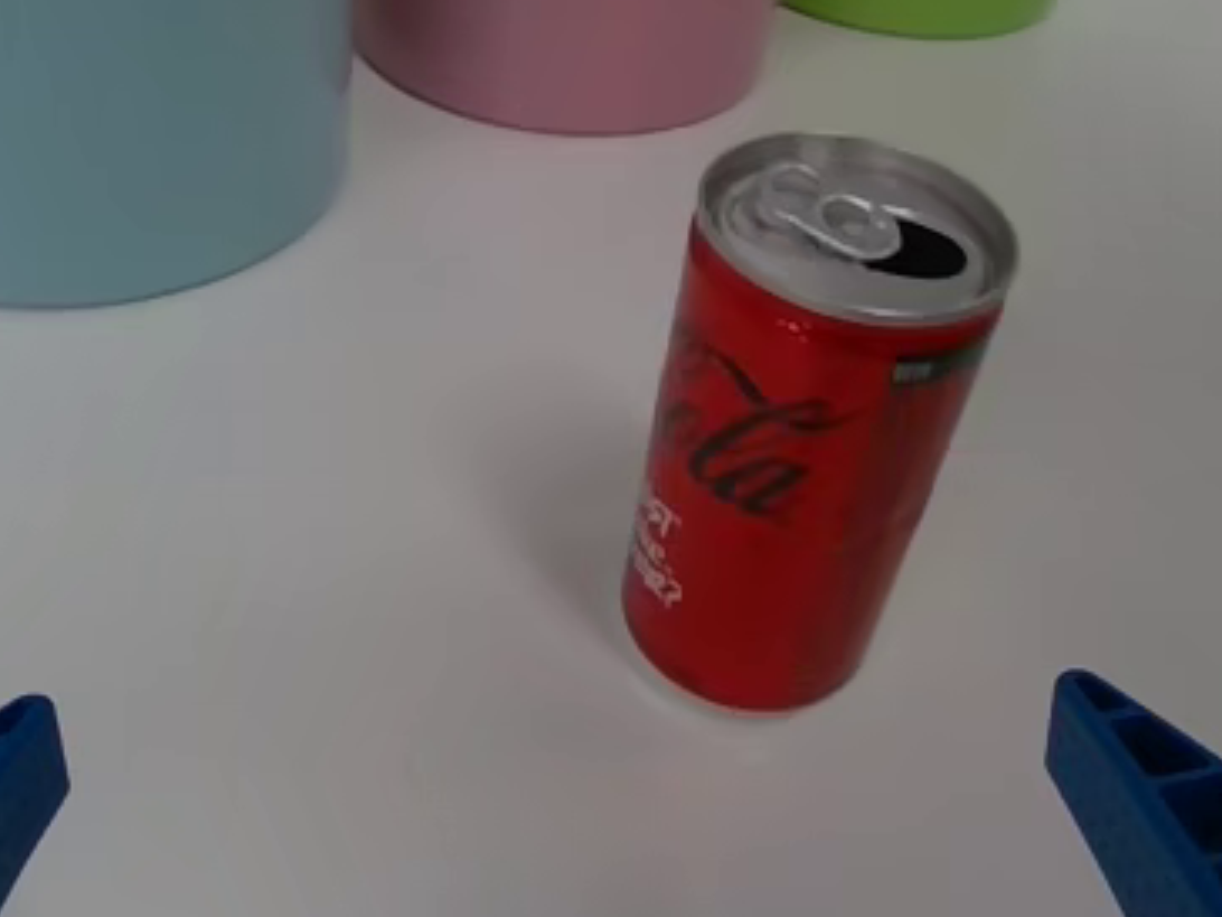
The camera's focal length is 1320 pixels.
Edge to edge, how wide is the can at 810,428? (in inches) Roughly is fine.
The real width of the can at 810,428 is roughly 2 inches.

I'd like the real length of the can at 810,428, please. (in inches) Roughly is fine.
The longest side of the can at 810,428 is approximately 4 inches.

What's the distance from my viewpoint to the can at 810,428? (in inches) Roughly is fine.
The can at 810,428 is at a depth of 8 inches.

